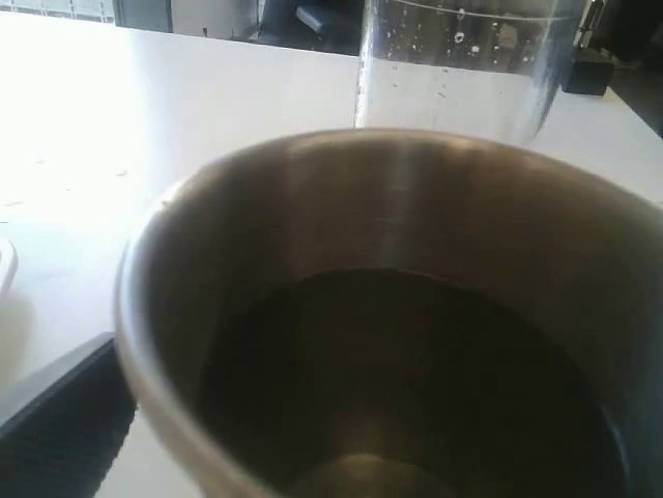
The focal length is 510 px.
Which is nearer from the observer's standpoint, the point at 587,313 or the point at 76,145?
the point at 587,313

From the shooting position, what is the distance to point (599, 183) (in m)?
0.101

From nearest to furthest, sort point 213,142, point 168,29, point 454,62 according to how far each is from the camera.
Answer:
point 454,62
point 213,142
point 168,29

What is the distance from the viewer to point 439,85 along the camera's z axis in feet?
0.650

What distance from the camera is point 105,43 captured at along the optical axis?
21.38 inches

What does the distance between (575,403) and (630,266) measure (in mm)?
30

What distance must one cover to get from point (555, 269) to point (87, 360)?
97 mm

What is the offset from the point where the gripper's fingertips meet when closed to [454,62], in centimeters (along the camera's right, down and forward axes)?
(4.5, -9.3, 7.4)

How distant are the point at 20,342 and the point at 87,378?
0.131 metres

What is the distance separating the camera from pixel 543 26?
0.610 feet

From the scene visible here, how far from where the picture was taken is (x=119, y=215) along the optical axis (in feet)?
0.924

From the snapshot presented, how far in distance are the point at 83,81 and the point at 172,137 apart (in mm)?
141

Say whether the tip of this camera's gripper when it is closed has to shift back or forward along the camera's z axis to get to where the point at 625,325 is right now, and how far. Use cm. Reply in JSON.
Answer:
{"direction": "back", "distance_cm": 2.2}

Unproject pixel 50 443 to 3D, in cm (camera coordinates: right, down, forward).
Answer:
(-4.7, 3.6, 8.6)

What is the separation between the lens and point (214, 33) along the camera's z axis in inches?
84.31

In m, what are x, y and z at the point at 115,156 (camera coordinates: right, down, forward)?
(-0.141, -0.046, 0.337)

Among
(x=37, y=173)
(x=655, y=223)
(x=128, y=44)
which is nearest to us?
(x=655, y=223)

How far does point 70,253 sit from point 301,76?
319 millimetres

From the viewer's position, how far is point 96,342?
10.7 centimetres

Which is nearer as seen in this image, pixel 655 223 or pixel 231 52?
pixel 655 223

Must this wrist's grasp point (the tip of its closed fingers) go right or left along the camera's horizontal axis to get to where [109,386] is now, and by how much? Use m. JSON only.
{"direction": "left", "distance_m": 0.047}

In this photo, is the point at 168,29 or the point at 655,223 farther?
the point at 168,29

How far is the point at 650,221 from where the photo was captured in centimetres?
9.5

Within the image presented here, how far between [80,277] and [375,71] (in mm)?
162

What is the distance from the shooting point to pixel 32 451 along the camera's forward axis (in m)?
0.081

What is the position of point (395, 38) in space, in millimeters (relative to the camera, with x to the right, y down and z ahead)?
(26, -73, 200)

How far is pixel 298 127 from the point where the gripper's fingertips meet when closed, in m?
0.304
